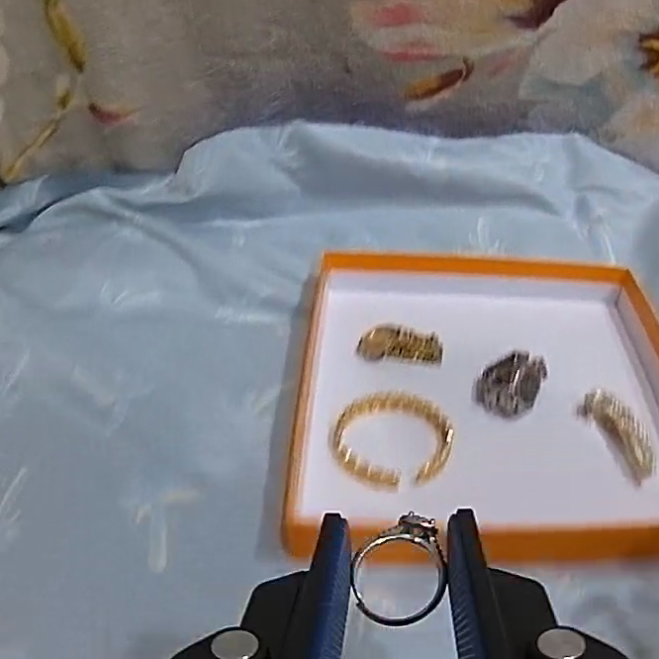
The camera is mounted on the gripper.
**Question:** Seen from the camera, does reaching the gold watch at 402,345 from its left put the hand between the silver watch at 511,383 and the gold watch at 402,345?
**Answer:** no

**Question:** If I exchange the positions of the silver watch at 511,383 and the gold watch at 402,345, which way does the silver watch at 511,383 travel in this photo, right or left?
**Answer:** left

